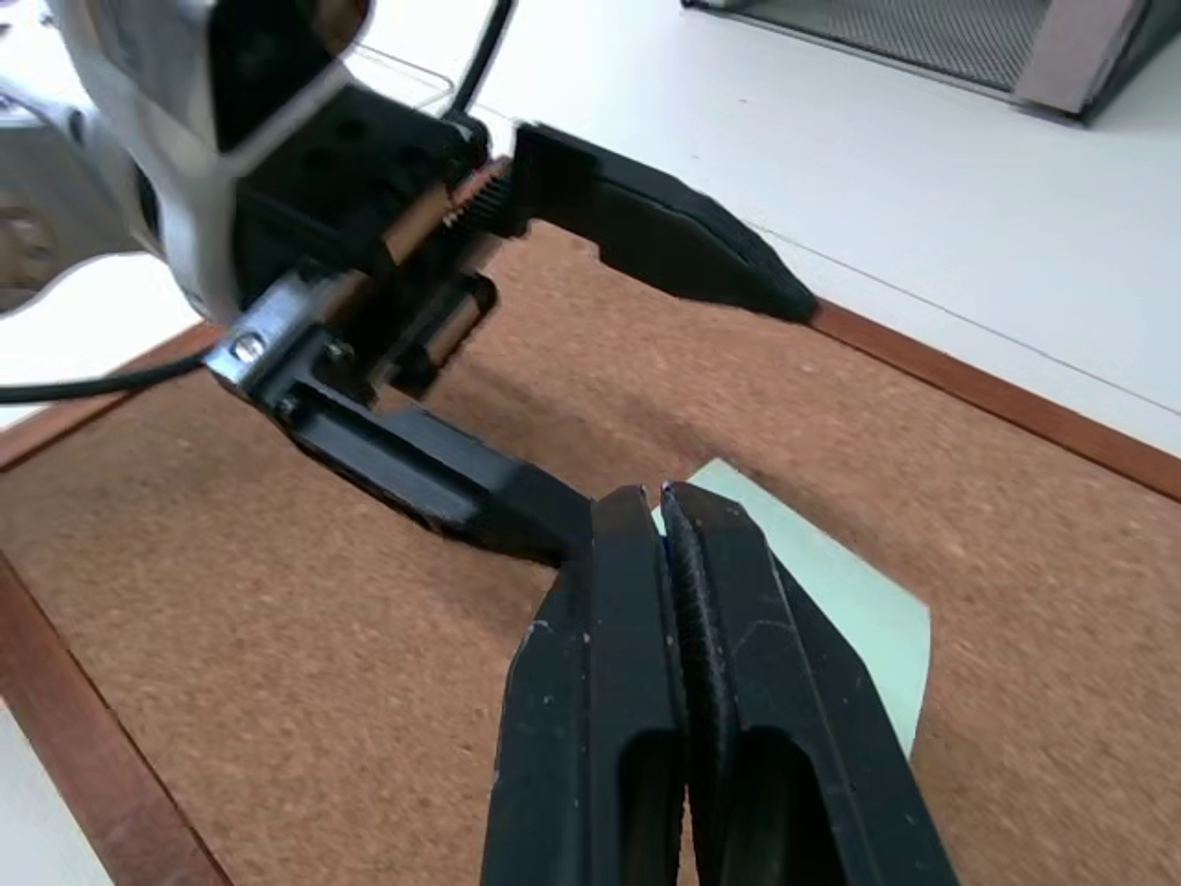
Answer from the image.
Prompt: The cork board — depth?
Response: ~20.0 centimetres.

